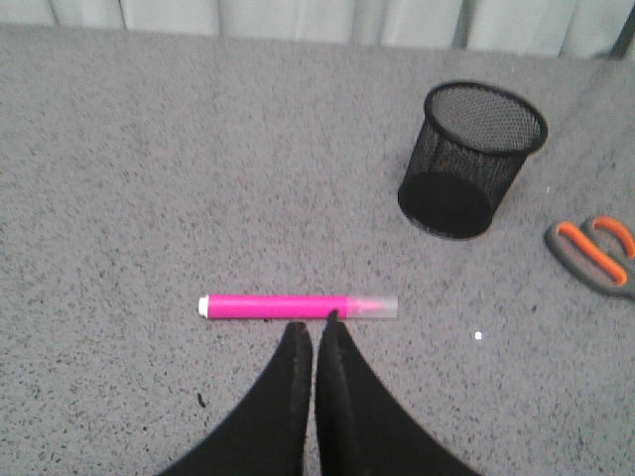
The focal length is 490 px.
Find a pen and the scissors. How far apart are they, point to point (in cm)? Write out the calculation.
Pen: pixel (214, 306), depth: about 31.6 cm
Scissors: pixel (607, 270), depth: about 38.8 cm
Difference across the image: about 29.5 cm
Depth difference = 38.8 - 31.6 = 7.2 cm
Total distance = sqrt(difference across the image^2 + depth difference^2) = sqrt(29.5^2 + 7.2^2) = 30.4 cm
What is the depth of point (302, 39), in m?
0.60
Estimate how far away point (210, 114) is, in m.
0.48
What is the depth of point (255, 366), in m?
0.31
